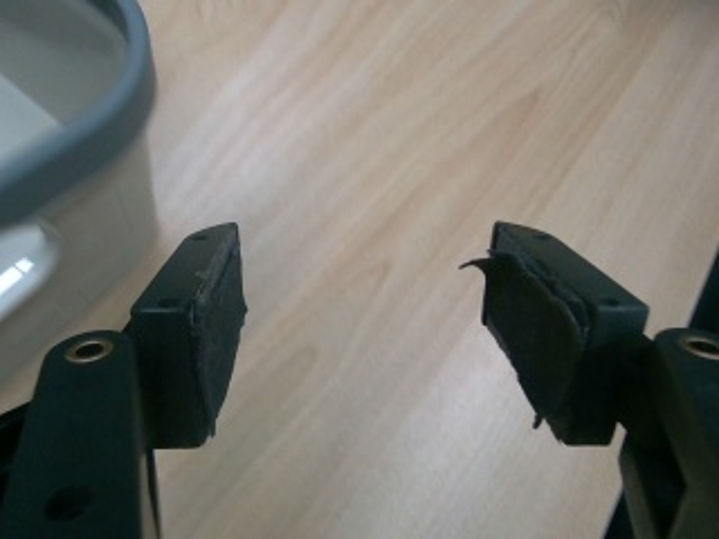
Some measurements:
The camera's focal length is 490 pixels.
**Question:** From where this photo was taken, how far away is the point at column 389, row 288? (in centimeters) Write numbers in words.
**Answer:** Twenty-one centimetres.

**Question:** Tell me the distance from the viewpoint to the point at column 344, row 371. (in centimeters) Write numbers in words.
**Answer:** Nineteen centimetres.

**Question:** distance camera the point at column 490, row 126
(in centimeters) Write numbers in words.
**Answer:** Twenty-six centimetres.

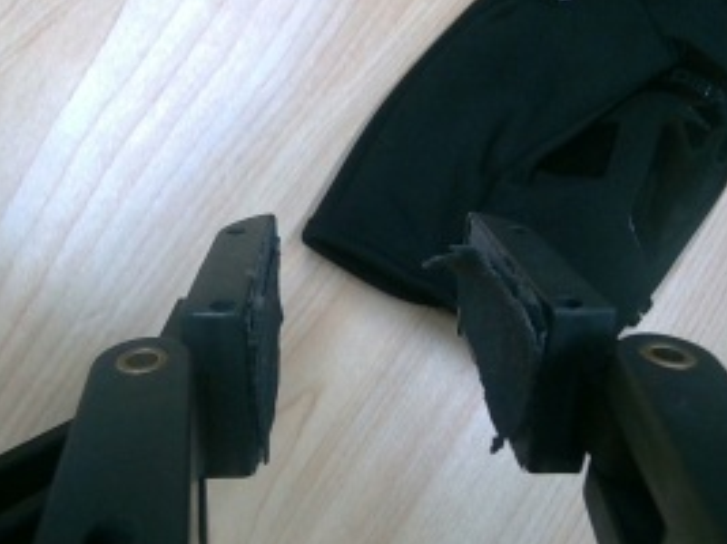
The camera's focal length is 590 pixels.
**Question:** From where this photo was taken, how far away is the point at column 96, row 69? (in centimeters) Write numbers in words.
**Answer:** Eighteen centimetres.

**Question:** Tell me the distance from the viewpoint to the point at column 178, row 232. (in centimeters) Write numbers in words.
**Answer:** Eighteen centimetres.

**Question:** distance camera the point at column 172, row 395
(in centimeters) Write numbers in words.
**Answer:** Seven centimetres.

